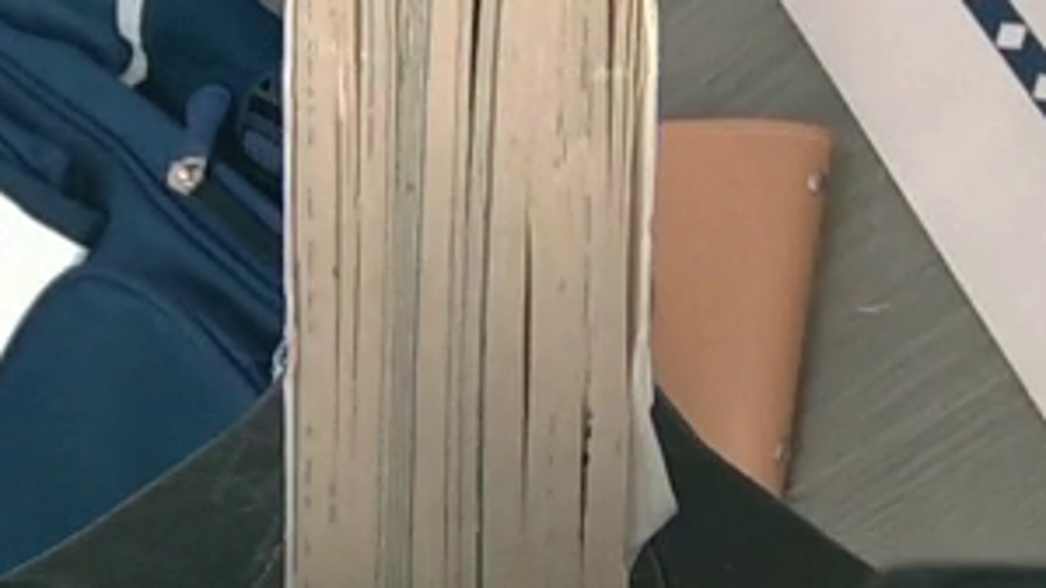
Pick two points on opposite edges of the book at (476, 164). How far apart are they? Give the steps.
True size ≈ 2.5 cm
Endpoints: (289, 160), (653, 168)
Size in the image = √((653 - 289)² + (168 - 160)²) = 364 px
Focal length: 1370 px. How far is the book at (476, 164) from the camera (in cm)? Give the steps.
Depth = focal length · true size / size in the image = 1370 · 2.5 / 364 = 9.4 cm
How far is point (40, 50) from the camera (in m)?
0.46
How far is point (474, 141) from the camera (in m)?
0.09
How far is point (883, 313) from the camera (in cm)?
36.4
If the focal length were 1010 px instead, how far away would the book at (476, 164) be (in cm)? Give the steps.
Depth = focal length · true size / size in the image = 1010 · 2.5 / 364 = 6.9 cm
